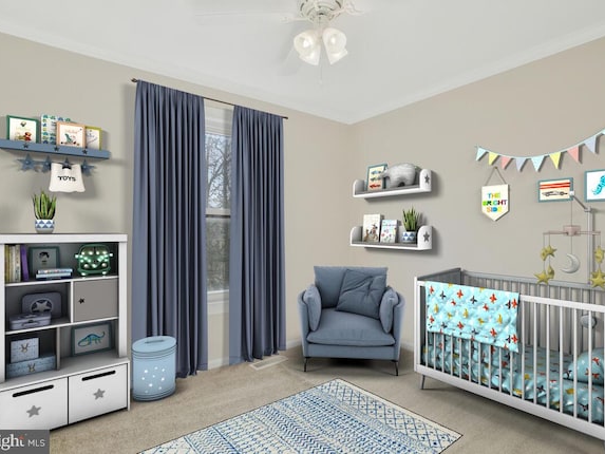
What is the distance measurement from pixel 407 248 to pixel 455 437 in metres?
1.77

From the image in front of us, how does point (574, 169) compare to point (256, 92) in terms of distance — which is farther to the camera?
point (256, 92)

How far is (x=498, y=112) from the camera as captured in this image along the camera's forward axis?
2845 millimetres

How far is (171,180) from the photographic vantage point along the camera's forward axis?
287cm

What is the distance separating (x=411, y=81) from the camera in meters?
3.18

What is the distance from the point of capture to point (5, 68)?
2.35 meters

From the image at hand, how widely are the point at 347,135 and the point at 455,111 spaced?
1351 millimetres

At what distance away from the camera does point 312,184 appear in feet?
12.7

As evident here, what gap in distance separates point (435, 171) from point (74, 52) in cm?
303

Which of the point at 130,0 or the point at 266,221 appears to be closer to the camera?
the point at 130,0

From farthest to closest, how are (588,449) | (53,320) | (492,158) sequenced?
(492,158)
(53,320)
(588,449)

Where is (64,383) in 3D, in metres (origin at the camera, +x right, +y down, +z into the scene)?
(-1.43, 0.94, 2.20)

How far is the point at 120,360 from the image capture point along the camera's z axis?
2405 mm

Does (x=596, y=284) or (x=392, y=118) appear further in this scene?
(x=392, y=118)

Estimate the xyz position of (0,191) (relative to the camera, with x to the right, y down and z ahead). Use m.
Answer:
(-1.92, -0.22, 2.33)

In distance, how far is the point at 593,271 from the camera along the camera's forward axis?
229 centimetres

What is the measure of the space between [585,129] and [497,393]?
6.08 ft

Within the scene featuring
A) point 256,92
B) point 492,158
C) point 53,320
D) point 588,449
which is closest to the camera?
point 588,449

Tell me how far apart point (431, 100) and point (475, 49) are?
765 millimetres

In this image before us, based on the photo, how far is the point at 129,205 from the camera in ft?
9.14

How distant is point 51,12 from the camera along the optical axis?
224 centimetres

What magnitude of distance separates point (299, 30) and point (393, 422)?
2584 mm

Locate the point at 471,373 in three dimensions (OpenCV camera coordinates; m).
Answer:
(1.12, 0.97, 2.34)
